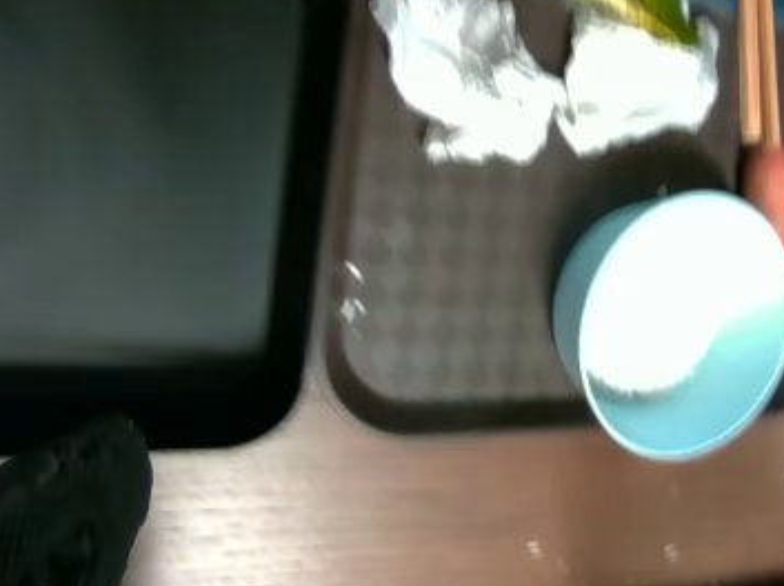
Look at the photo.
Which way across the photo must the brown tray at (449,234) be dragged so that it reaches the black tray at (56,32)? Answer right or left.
left

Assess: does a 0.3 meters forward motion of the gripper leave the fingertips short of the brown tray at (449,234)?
no

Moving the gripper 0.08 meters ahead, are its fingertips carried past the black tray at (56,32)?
no

